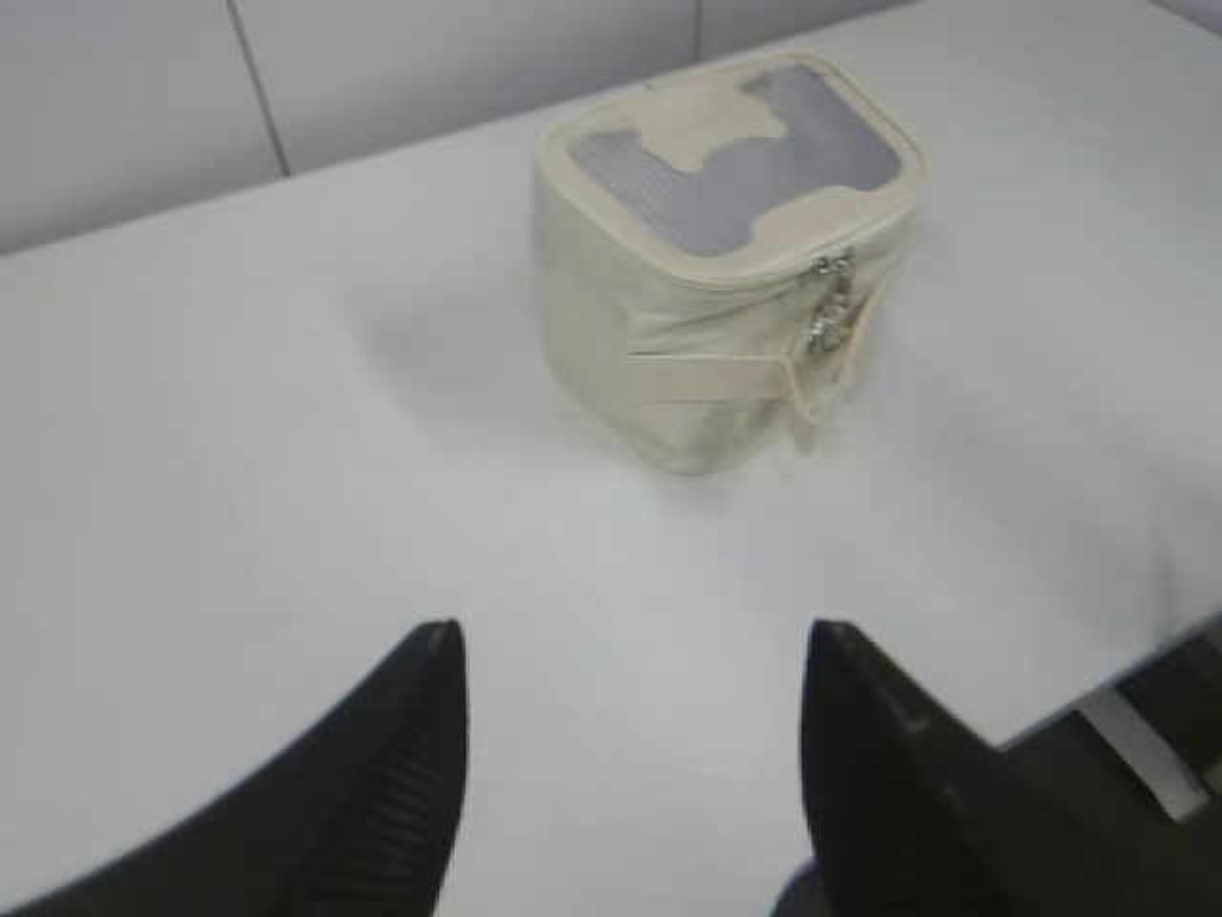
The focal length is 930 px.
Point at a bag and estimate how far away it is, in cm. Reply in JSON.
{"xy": [722, 209], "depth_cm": 37.9}
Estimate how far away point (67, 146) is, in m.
0.575
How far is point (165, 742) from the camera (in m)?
0.373
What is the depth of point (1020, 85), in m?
0.695
